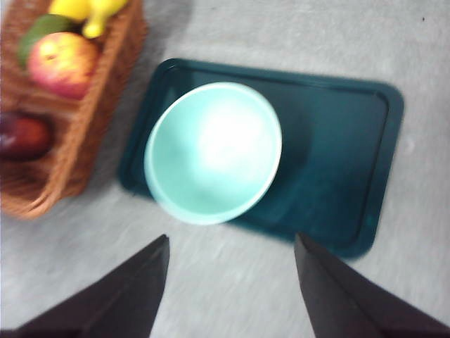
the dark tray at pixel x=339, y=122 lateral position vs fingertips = Right by 10 centimeters
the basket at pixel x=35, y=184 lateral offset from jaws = Left by 23 centimeters
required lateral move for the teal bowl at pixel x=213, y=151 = Left
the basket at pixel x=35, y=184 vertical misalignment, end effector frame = Down by 8 centimeters
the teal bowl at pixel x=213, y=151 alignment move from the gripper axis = Left by 2 centimeters, down by 3 centimeters
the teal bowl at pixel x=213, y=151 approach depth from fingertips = 21 centimeters
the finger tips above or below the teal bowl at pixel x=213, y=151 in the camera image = Below
